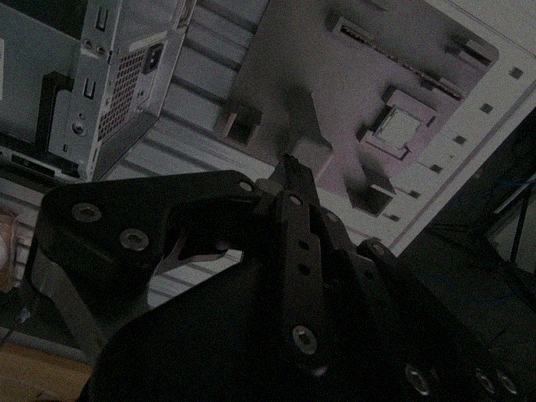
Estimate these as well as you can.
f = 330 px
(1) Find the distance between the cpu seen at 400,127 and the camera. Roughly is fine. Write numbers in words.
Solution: three hundred forty-three millimetres
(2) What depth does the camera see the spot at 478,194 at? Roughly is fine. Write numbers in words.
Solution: one thousand three hundred sixty-eight millimetres
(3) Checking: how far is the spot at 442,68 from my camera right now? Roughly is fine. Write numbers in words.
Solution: three hundred twenty-three millimetres
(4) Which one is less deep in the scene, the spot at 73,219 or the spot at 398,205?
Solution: the spot at 73,219
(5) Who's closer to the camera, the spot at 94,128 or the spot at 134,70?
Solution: the spot at 94,128
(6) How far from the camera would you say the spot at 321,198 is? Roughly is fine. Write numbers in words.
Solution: four hundred fifteen millimetres
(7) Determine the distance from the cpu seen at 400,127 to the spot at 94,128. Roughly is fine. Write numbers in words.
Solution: two hundred eighty-four millimetres
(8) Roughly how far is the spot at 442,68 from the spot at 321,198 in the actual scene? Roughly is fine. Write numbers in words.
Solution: one hundred eighty-nine millimetres
